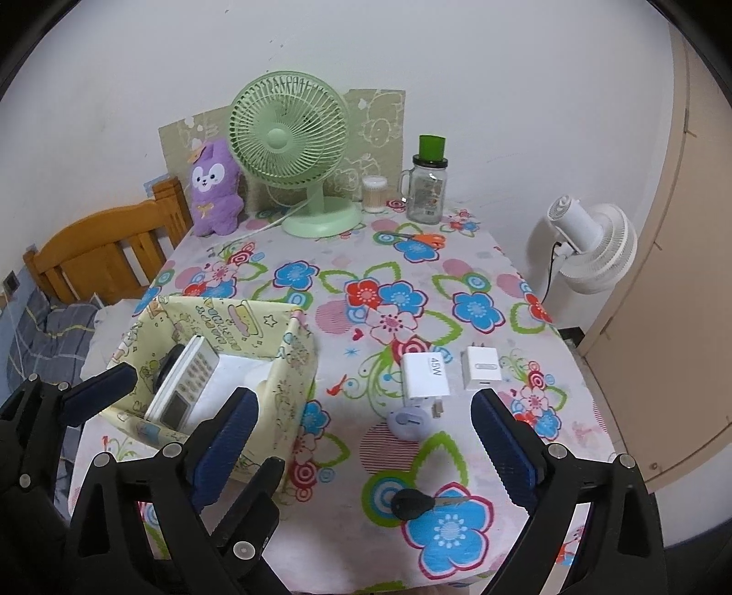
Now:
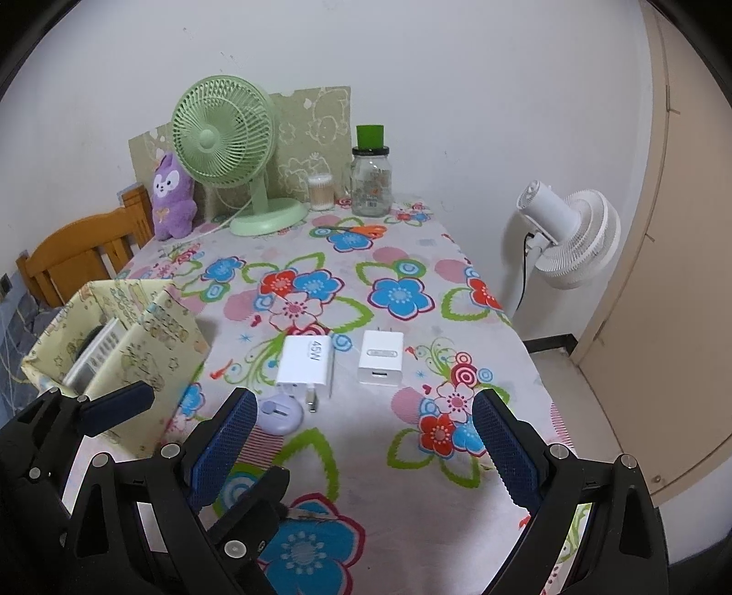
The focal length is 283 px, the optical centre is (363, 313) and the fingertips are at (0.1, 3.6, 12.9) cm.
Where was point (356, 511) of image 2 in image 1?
[483, 490]
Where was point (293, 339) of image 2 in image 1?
[412, 356]
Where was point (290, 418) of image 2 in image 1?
[422, 425]
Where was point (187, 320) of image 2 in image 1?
[309, 343]
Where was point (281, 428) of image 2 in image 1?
[416, 435]
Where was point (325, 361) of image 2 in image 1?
[445, 375]
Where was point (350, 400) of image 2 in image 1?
[462, 405]
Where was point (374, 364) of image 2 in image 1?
[482, 376]
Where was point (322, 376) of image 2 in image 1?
[447, 389]
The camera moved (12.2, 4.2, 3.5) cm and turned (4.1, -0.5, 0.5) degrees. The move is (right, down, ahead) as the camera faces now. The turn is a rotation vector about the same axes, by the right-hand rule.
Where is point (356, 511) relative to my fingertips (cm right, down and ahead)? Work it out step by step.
Same point in image 1: (483, 490)
Lens distortion: too large to triangulate
Depth by eye ≈ 16.3 cm
Right of the camera ≈ -0.5 cm
Down from the camera ≈ 13.8 cm
Offset = (right, down, depth) − fingertips = (-0.5, 13.8, 16.3) − (0.1, 3.6, 12.9) = (-0.6, 10.2, 3.4) cm
Is that point where the fingertips would close? no
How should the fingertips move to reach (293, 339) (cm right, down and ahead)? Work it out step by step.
Same point in image 1: (412, 356)
Lens distortion: small
With the camera's turn undone = (412, 356) rotated by (-4.1, 0.5, -0.5) degrees = (416, 377)
Parallax in x = 416 − 293 = 123 px
Pixels from centre = 416 − 363 = 53 px
Depth = (focal length × move right − pixels from centre × move ahead) ÷ parallax = (283 × 12.2 − 53 × 3.5) ÷ 123 = (3452.6 − 185.5) ÷ 123 = 3267.1 ÷ 123 = 26.6 cm
Right of the camera ≈ -6.7 cm
Down from the camera ≈ 2.5 cm
Offset = (right, down, depth) − fingertips = (-6.7, 2.5, 26.6) − (0.1, 3.6, 12.9) = (-6.8, -1.1, 13.7) cm
Is that point where the fingertips would close? no
